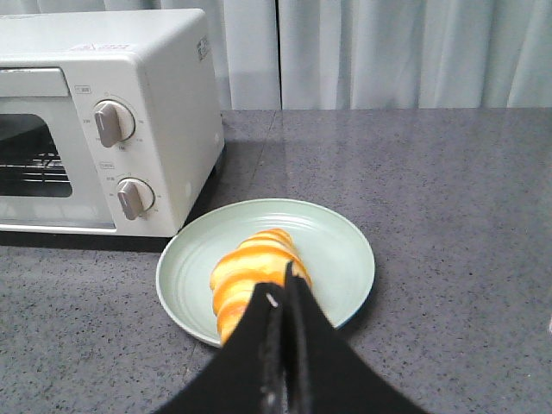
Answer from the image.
Would you say the bread at [251, 263] is less than 10 cm from the gripper's fingertips?
no
Tell me whether the plate at [345, 246] sits left of the fingers.
no
How far forward until the jaws are level with the plate at [345, 246]?
~27.6 cm
